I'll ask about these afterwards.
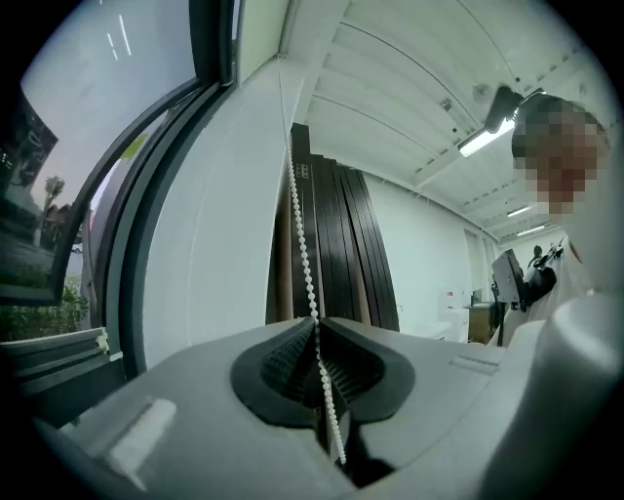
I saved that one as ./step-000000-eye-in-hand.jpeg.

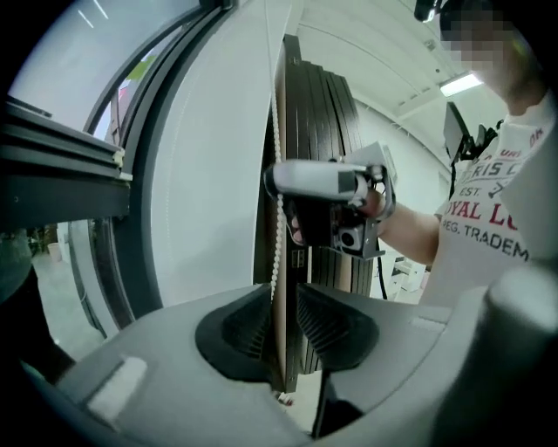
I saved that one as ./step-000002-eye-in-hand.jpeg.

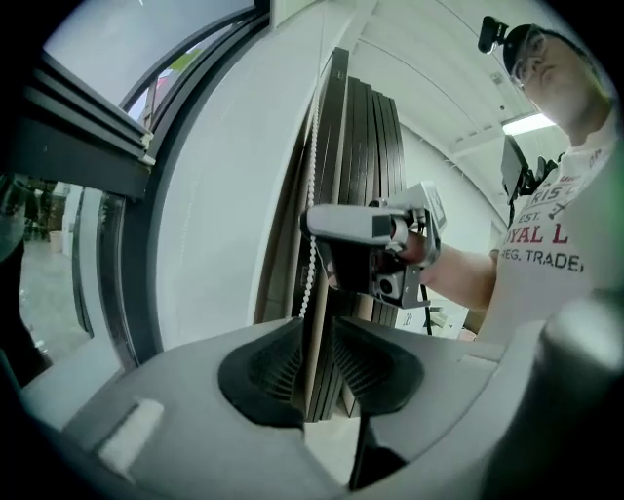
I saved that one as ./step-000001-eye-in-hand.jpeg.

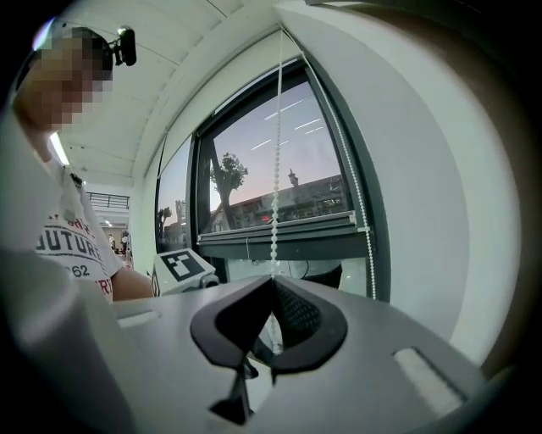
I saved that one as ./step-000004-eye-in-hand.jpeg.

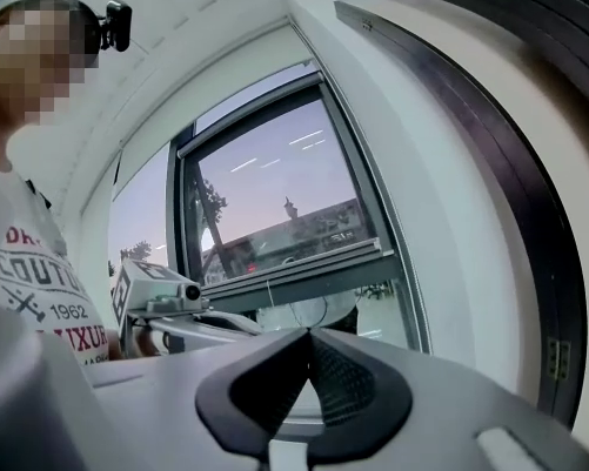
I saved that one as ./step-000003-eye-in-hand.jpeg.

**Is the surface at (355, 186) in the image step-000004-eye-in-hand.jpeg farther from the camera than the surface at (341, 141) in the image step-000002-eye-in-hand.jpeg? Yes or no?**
no

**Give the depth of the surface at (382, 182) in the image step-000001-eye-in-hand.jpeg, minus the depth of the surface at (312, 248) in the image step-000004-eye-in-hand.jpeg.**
0.12 meters

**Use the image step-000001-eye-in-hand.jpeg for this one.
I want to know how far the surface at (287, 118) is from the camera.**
0.27 meters

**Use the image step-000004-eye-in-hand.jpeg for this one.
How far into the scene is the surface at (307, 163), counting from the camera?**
0.42 meters

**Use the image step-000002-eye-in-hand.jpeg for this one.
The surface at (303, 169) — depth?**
0.10 meters

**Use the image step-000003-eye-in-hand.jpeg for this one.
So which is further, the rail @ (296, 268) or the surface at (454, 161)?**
the rail @ (296, 268)

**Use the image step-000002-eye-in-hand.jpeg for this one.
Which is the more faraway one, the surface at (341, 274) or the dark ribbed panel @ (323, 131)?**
the surface at (341, 274)

